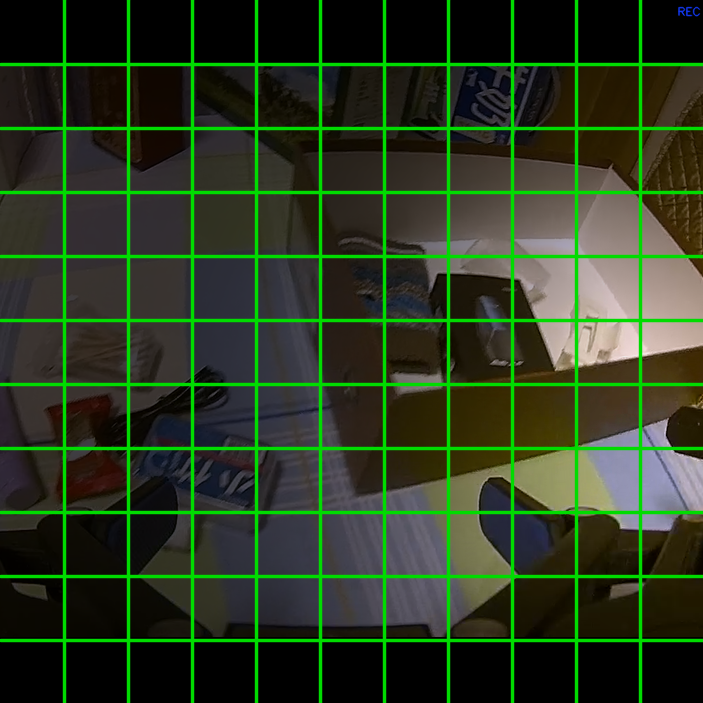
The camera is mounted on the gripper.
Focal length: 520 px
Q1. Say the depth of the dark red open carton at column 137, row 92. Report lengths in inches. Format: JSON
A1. {"estimate_in": 17.8}

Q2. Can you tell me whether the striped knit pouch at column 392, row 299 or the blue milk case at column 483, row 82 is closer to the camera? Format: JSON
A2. {"estimate": "striped knit pouch"}

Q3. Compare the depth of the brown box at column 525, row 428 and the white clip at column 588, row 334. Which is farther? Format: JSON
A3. {"estimate": "white clip"}

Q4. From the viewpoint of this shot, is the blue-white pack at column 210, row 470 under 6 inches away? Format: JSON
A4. {"estimate": false}

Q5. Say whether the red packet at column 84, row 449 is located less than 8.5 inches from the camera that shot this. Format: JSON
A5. {"estimate": false}

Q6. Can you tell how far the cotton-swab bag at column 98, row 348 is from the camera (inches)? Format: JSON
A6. {"estimate_in": 14.1}

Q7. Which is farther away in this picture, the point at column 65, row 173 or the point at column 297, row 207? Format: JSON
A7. {"estimate": "point at column 65, row 173"}

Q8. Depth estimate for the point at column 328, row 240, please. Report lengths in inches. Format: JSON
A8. {"estimate_in": 12.9}

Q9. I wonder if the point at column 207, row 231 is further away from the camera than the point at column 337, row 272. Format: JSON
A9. {"estimate": true}

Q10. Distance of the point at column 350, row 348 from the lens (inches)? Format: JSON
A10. {"estimate_in": 12.2}

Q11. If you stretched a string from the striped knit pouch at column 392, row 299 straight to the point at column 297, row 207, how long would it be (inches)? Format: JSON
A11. {"estimate_in": 4.2}

